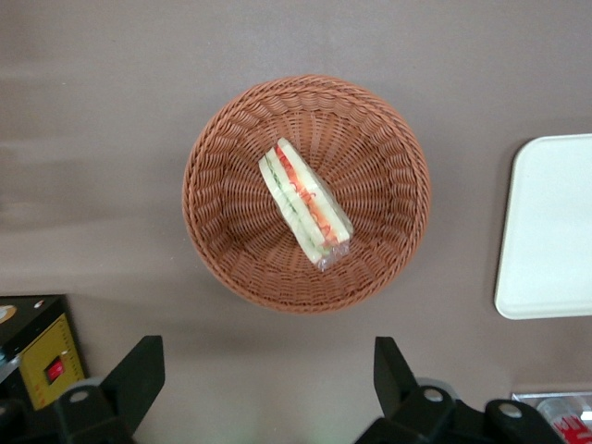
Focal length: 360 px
**Measure the gap from the fingertips to the round reddish-brown basket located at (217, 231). [centimetres] Leave out the unit.**
31.8

**How far should the end effector advance along its axis to be level with the sandwich in centimetres? Leave out the unit.**
22.8

**Sideways move to line up with the sandwich, please. [centimetres] Leave out the unit. Positive means left.**
-2.0

